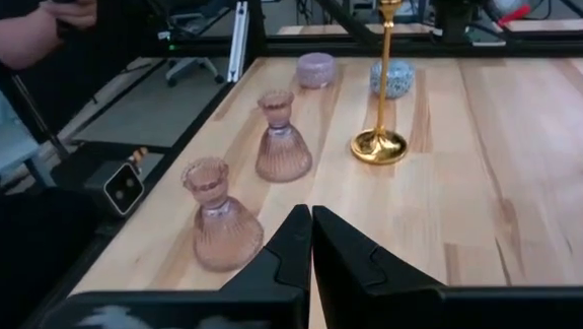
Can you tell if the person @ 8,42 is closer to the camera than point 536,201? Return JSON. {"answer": false}
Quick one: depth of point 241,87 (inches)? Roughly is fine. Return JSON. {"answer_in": 22}
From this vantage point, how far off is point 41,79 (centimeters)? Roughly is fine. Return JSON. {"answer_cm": 203}
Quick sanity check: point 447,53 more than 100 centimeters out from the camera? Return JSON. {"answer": false}
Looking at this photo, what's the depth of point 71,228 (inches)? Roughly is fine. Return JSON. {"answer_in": 14}
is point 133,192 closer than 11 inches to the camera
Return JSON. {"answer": false}
